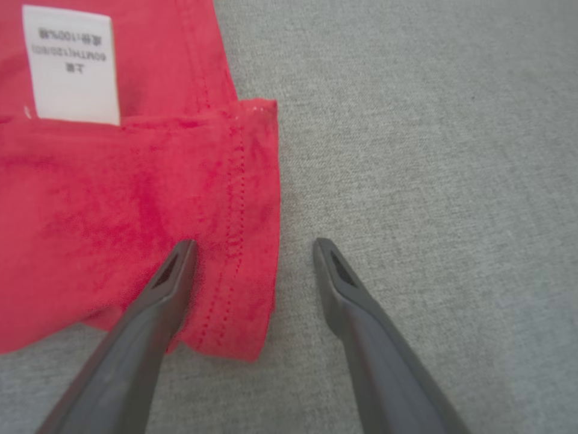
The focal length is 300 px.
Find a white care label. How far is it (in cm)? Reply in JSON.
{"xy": [70, 40], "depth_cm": 9.1}
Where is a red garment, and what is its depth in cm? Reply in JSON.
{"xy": [38, 210], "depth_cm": 10.0}
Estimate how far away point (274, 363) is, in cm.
9.4
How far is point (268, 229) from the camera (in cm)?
10.6
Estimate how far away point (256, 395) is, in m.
0.091
